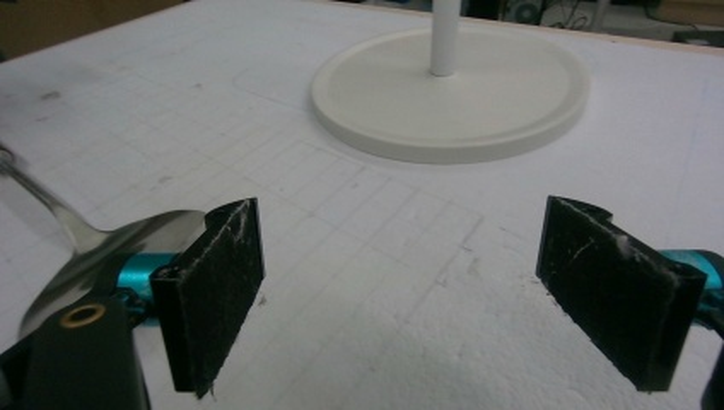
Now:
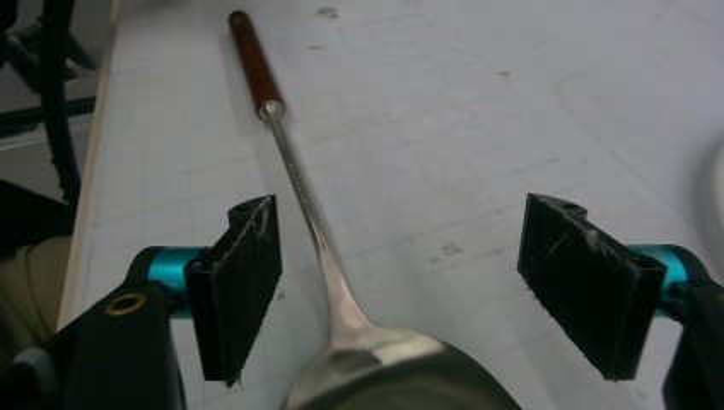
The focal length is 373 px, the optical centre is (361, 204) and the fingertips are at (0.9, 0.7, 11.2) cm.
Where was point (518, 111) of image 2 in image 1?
[208, 100]
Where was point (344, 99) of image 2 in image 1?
[73, 139]
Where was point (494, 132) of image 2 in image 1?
[192, 116]
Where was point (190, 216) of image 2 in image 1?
out of view
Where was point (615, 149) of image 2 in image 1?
[270, 96]
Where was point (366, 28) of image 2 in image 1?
[87, 95]
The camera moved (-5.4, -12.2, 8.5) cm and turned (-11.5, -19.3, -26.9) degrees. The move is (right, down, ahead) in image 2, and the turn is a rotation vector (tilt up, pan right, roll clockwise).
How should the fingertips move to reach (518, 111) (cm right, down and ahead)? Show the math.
Match in image 1: (208, 100)
Lens distortion: small
With the camera's turn undone = (208, 100) rotated by (11.5, 19.3, 26.9) degrees = (412, -9)
Parallax in y = -9 − 111 = -120 px
Pixels from centre = -9 − 204 = -213 px
Depth = (focal length × move down − pixels from centre × move ahead) / parallax = (373 × (-12.2) − (-213) × 8.5) / (-120) = (-4550.6 − (-1810.5)) / (-120) = -2740.1 / (-120) = 22.8 cm
Right of the camera = (x − centre x) × depth / focal length = (518 − 361) × 22.8 / 373 = 9.6 cm
Down from the camera = (y − centre y) × depth / focal length = (111 − 204) × 22.8 / 373 = -5.7 cm
From the fingertips = (right, down, depth) − fingertips = (9.6, -5.7, 22.8) − (0.9, 0.7, 11.2) = (8.7, -6.4, 11.6) cm
Between the fingers? no
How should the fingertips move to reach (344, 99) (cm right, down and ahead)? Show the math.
Match in image 1: (73, 139)
Lens distortion: small
With the camera's turn undone = (73, 139) rotated by (11.5, 19.3, 26.9) degrees = (288, -12)
Parallax in y = -12 − 99 = -111 px
Pixels from centre = -12 − 204 = -216 px
Depth = (focal length × move down − pixels from centre × move ahead) / parallax = (373 × (-12.2) − (-216) × 8.5) / (-111) = (-4550.6 − (-1836)) / (-111) = -2714.6 / (-111) = 24.5 cm
Right of the camera = (x − centre x) × depth / focal length = (344 − 361) × 24.5 / 373 = -1.1 cm
Down from the camera = (y − centre y) × depth / focal length = (99 − 204) × 24.5 / 373 = -6.9 cm
From the fingertips = (right, down, depth) − fingertips = (-1.1, -6.9, 24.5) − (0.9, 0.7, 11.2) = (-2.0, -7.6, 13.3) cm
Between the fingers? no
